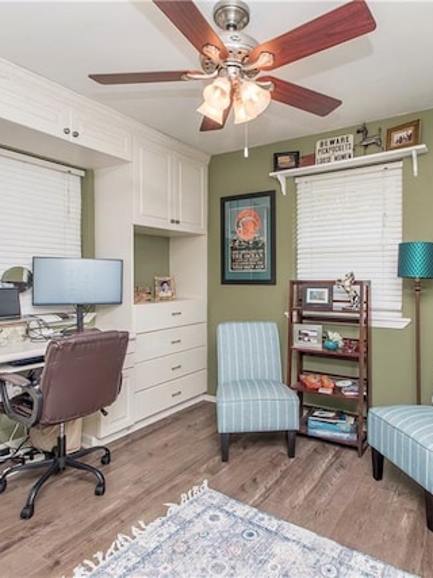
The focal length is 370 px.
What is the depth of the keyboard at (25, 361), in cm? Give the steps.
Edges: (7, 364), (44, 357)
Physical size: about 23.0 cm
Size in the image = sqrt((44 - 7)^2 + (364 - 357)^2) = 38 px
Distance = focal length * physical size / size in the image = 370 * 23.0 / 38 = 223.9 cm
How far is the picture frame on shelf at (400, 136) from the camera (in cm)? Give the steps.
Edges: (385, 139), (420, 131)
Physical size: about 26.5 cm
Size in the image = sqrt((420 - 385)^2 + (139 - 131)^2) = 36 px
Distance = focal length * physical size / size in the image = 370 * 26.5 / 36 = 272.4 cm
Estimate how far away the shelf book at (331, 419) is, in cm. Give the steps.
Edges: (307, 419), (355, 425)
Physical size: about 37.3 cm
Size in the image = sqrt((355 - 307)^2 + (425 - 419)^2) = 48 px
Distance = focal length * physical size / size in the image = 370 * 37.3 / 48 = 287.5 cm
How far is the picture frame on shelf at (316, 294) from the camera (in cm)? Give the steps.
Edges: (300, 296), (332, 296)
Physical size: about 25.1 cm
Size in the image = 332 - 300 = 32 px
Distance = focal length * physical size / size in the image = 370 * 25.1 / 32 = 290.2 cm
